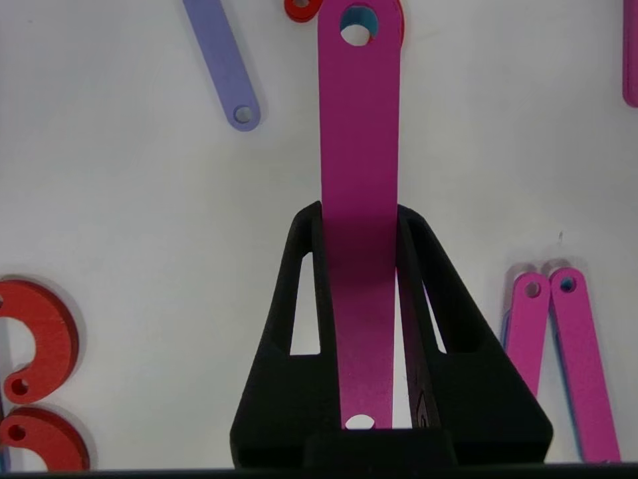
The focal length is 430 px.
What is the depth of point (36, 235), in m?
0.240
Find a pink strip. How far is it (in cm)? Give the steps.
Pixel: (359, 134)
Edge pixels: (322, 214), (397, 214)
Apparent size = 397 − 322 = 75 px
Physical size ≈ 2.1 cm
Depth = focal length × physical size ÷ apparent size = 430 × 2.1 ÷ 75 = 12.0 cm
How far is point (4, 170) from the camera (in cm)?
23.7
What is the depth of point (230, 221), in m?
0.241
